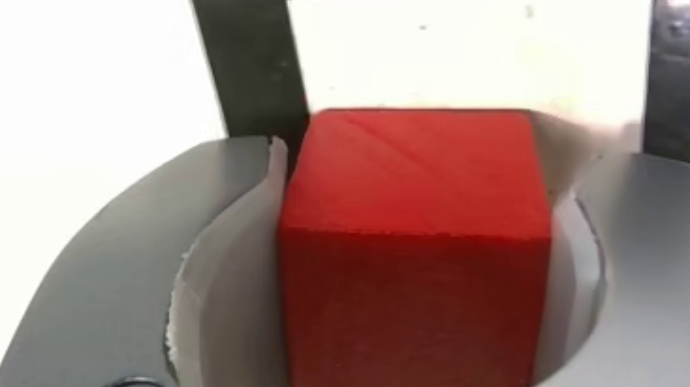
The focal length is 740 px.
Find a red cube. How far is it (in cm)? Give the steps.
Location: (412, 232)
Endpoints: (280, 262), (545, 265)
Size in pixels = √((545 - 280)² + (265 - 262)²) = 265 px
Physical size ≈ 3.8 cm
Distance = focal length · physical size / size in pixels = 740 · 3.8 / 265 = 10.6 cm
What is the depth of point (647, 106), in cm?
13.4
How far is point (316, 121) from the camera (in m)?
0.138
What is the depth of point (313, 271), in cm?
11.1
